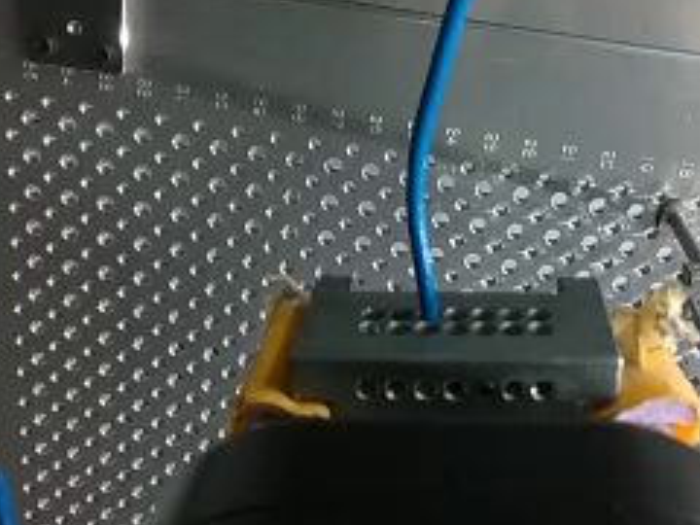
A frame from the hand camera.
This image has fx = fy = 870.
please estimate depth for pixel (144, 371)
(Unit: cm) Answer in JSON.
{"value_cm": 52.6}

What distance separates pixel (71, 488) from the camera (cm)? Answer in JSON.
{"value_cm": 56.1}

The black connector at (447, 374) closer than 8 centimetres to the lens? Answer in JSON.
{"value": false}

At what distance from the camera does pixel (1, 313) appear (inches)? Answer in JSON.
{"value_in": 20.7}

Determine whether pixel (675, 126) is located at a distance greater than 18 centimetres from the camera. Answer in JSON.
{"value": true}

